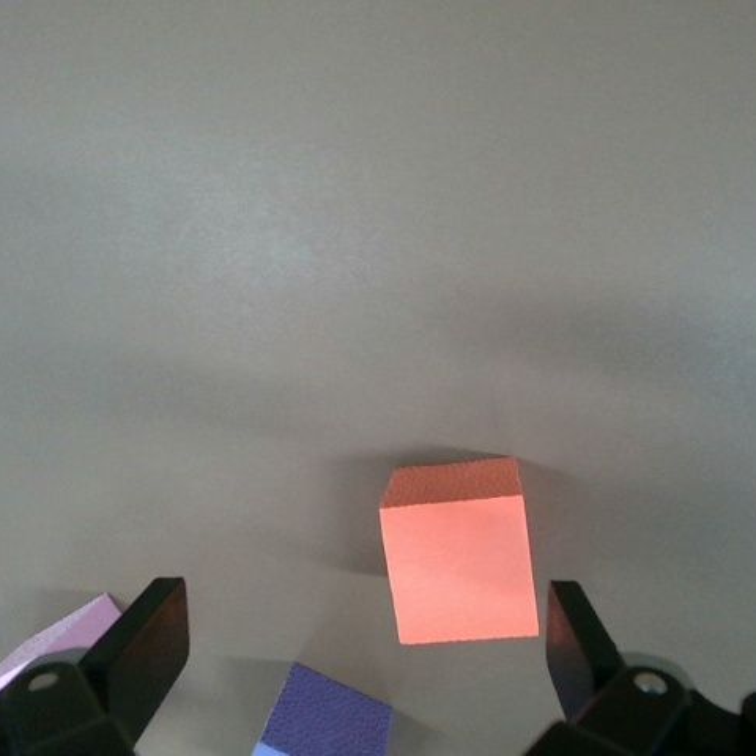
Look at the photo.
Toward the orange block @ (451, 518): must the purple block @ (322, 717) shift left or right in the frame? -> right
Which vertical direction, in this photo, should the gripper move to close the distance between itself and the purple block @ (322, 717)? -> down
